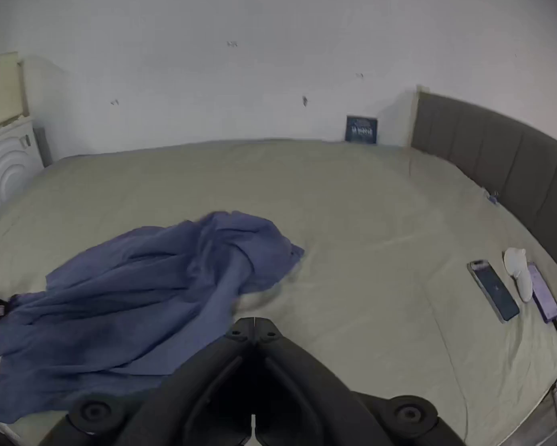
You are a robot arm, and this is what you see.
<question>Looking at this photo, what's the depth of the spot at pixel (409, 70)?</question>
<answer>894 mm</answer>
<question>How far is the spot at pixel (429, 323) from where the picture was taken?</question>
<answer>262 mm</answer>
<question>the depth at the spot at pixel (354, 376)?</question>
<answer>216 mm</answer>
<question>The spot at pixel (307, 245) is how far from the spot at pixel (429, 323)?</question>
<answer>236 mm</answer>
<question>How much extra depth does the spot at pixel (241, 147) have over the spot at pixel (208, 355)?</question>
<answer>824 mm</answer>
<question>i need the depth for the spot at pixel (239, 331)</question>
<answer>91 mm</answer>
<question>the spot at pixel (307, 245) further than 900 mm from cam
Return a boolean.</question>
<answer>false</answer>
